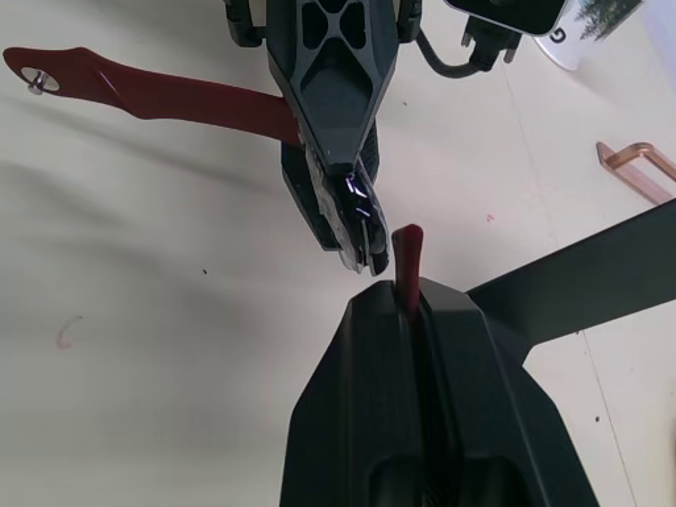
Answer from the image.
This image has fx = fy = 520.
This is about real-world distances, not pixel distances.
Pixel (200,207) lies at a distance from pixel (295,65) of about 10 cm.
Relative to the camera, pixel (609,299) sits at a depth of 20 cm.
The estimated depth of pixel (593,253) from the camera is 18 cm.
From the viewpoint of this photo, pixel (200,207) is 19 cm away.
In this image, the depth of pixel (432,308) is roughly 8 cm.
